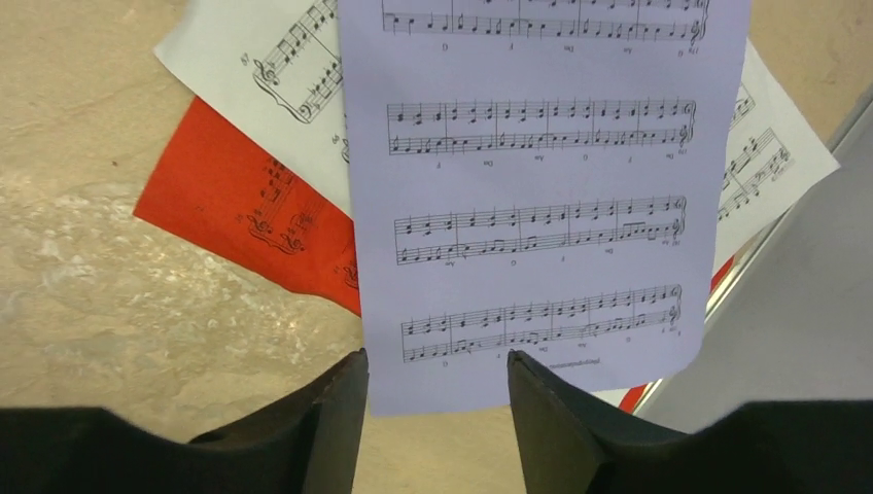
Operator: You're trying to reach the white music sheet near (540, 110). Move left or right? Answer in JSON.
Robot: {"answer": "right"}
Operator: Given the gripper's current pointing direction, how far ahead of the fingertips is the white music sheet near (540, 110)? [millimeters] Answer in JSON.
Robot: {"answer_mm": 125}
